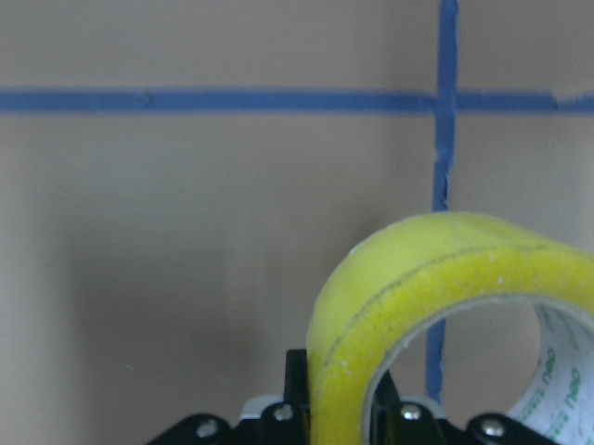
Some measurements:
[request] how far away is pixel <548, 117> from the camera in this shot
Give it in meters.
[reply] about 0.219 m
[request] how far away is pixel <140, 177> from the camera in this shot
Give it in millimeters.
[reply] about 203 mm
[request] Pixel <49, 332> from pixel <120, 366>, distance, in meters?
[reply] about 0.038 m
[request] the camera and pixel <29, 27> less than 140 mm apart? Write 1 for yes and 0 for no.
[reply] 0
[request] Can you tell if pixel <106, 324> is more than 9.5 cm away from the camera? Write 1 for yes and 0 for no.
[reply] 1
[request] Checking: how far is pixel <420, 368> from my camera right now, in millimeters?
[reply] about 242 mm
